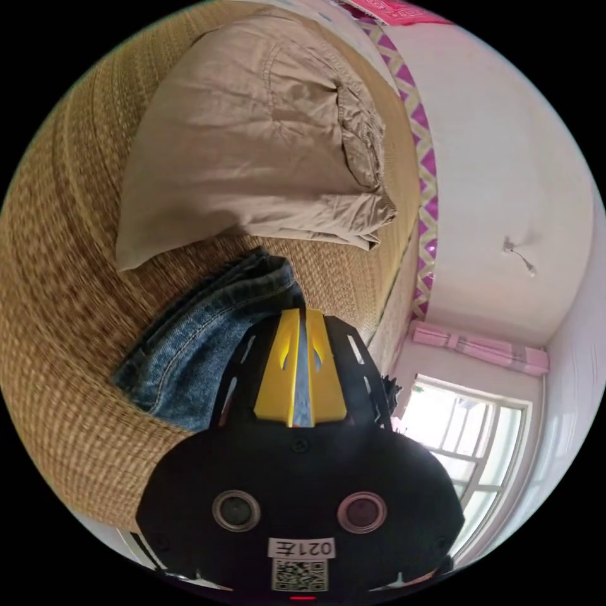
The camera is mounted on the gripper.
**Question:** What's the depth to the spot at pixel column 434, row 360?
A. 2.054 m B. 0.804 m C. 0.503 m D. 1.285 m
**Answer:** A. 2.054 m

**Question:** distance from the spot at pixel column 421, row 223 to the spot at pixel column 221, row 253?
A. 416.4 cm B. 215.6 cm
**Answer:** B. 215.6 cm

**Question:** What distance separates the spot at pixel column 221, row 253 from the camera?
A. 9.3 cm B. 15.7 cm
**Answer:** B. 15.7 cm

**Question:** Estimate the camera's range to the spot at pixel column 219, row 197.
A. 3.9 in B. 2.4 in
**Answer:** A. 3.9 in

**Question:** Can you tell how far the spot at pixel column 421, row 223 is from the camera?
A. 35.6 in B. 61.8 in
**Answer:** B. 61.8 in

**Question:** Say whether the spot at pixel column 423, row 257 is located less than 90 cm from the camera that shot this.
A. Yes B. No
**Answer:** B. No

